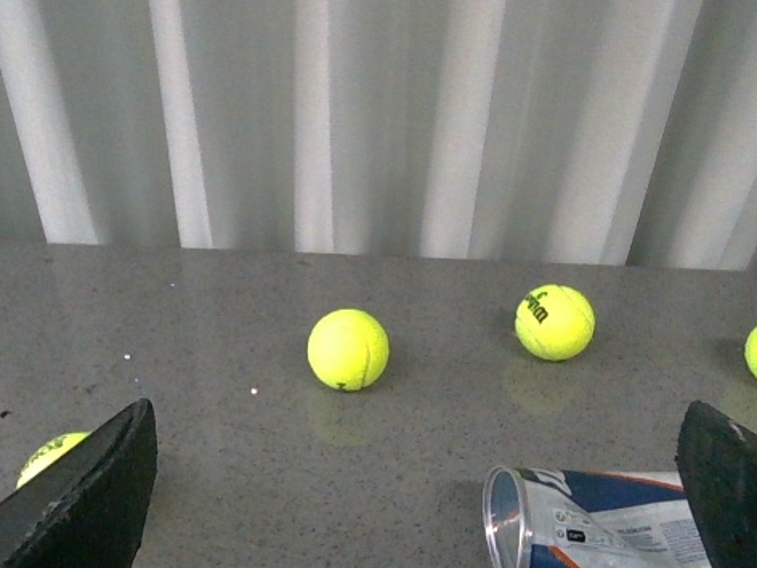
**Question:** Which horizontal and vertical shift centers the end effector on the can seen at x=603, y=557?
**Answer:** Shift 12.0 cm to the right and 21.3 cm down.

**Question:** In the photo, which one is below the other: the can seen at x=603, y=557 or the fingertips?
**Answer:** The can seen at x=603, y=557 appears below the fingertips in the photo.

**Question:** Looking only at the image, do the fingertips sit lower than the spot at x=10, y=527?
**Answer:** No.

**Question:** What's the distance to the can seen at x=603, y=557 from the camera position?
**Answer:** Somewhere near 32.8 cm.

